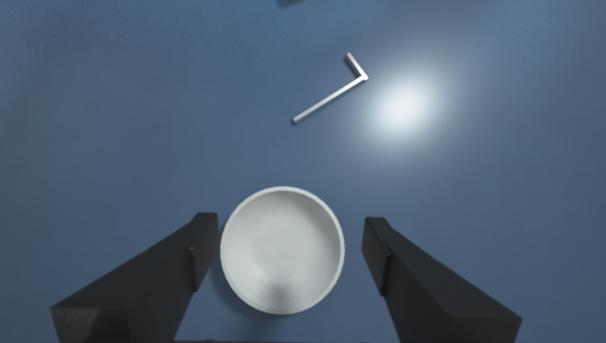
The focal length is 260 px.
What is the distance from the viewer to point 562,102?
249 millimetres

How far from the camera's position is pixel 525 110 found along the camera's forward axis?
0.245m

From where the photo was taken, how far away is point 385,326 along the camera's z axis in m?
0.210

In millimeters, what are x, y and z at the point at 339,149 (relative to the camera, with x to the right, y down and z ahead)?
(31, -19, 230)

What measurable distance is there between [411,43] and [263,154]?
0.173 m

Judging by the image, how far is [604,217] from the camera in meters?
0.234

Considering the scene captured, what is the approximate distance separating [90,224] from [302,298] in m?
0.181

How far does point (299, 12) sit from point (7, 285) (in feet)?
1.097

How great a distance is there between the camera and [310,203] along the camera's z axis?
0.205 m

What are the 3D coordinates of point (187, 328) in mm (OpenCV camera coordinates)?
(-91, 123, 200)

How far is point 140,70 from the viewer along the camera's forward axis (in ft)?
0.755

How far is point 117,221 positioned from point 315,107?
19.0cm

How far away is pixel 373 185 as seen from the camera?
0.227 m

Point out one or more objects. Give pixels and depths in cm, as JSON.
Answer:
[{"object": "hex key", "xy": [336, 93], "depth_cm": 23.1}, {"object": "bowl", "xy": [282, 250], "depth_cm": 21.0}]

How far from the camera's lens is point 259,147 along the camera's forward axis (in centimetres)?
22.6
